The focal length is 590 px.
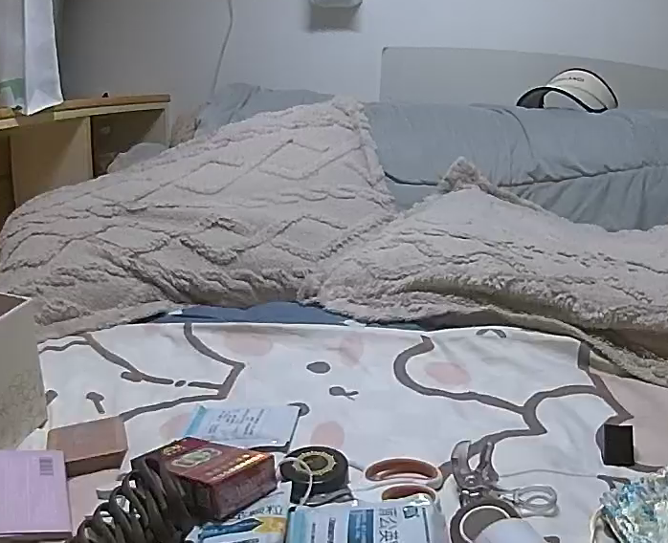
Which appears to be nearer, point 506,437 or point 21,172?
point 506,437

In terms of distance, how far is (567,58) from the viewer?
121.8 centimetres

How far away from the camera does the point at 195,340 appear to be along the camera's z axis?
66.2cm

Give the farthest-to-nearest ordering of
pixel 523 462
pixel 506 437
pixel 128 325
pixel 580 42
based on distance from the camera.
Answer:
pixel 580 42 > pixel 128 325 > pixel 506 437 > pixel 523 462

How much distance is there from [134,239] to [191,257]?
8.8cm

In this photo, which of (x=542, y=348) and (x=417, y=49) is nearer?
(x=542, y=348)

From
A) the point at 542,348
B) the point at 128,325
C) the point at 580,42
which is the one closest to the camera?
the point at 542,348

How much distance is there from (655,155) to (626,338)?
21.53 inches

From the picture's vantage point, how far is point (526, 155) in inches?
38.46

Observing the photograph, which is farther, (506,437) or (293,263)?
(293,263)

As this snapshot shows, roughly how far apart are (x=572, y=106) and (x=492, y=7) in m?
0.375

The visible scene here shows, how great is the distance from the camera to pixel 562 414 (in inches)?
18.06

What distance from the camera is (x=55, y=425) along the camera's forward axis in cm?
50.7

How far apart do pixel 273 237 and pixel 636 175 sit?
607 millimetres

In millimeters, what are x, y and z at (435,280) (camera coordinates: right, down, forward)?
(115, 10, 666)

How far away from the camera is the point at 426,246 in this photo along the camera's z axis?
73.7 centimetres

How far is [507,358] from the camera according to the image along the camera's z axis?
543mm

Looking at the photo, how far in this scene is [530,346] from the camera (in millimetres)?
553

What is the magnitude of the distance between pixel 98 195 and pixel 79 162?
39.5 cm

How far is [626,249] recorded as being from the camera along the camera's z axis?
0.647 meters

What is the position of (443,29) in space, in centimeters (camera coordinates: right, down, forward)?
(22.0, -57.0, 128.2)

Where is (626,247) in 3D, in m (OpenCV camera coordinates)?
(0.350, -0.039, 0.658)

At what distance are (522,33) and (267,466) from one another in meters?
1.197
